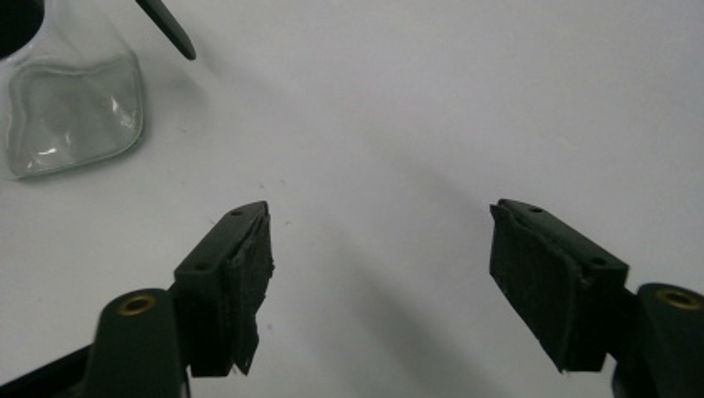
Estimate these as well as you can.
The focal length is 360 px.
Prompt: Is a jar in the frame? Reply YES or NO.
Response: YES

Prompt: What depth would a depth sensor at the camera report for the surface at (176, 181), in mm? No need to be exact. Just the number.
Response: 175

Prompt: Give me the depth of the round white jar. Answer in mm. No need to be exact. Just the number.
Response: Not visible

